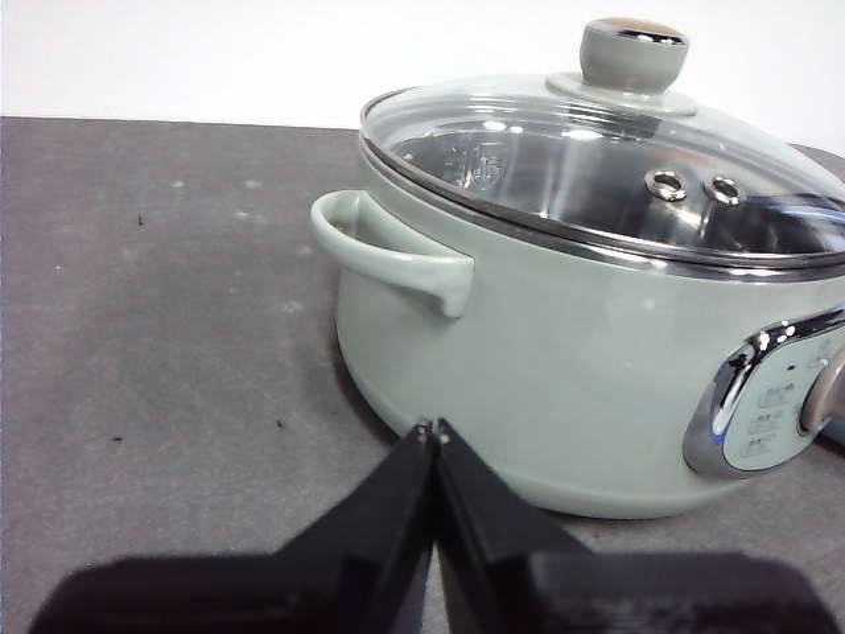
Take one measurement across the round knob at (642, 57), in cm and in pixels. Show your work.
True size: about 4.3 cm
Edge pixels: (580, 48), (681, 63)
Size in pixels = sqrt((681 - 580)^2 + (63 - 48)^2) = 102 px
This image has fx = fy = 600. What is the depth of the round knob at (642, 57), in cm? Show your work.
Distance = focal length * true size / size in pixels = 600 * 4.3 / 102 = 25.3 cm
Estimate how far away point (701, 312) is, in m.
0.21
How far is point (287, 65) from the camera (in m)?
0.71
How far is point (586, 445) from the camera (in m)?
0.23
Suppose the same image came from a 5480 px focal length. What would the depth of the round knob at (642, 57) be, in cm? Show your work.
Distance = focal length * true size / size in pixels = 5480 * 4.3 / 102 = 231.0 cm
